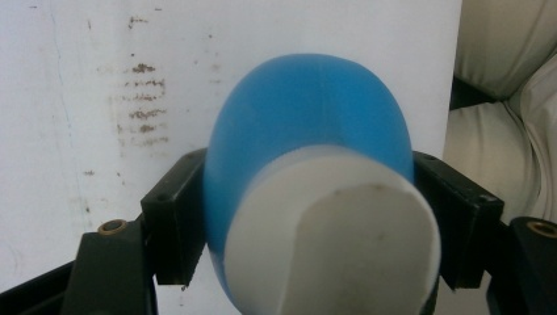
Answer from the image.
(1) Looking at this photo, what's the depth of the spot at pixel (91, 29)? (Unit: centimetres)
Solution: Close to 20.7 cm.
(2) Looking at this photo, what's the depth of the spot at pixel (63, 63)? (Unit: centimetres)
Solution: Close to 21.1 cm.
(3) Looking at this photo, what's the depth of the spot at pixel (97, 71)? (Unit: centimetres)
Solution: Close to 21.3 cm.
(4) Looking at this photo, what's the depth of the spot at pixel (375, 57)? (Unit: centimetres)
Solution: Close to 21.7 cm.
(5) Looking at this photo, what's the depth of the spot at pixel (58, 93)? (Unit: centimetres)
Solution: Close to 21.5 cm.
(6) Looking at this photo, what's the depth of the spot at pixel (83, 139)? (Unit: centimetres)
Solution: Close to 22.2 cm.
